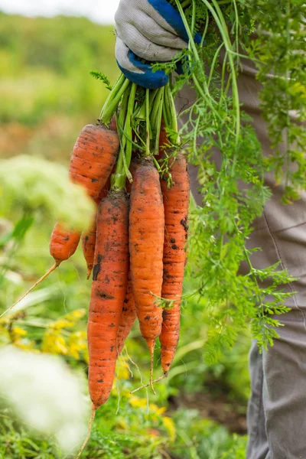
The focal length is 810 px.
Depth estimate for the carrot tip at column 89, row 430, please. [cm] Roughly 73.8cm.
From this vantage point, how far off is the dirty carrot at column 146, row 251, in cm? Its depth is about 71.5cm.
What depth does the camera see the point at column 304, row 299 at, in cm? 76.4cm or so.
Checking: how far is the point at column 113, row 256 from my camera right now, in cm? 73.0cm from the camera.
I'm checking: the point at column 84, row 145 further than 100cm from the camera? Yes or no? No
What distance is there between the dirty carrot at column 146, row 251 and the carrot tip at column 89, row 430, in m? Approximately 0.174m.
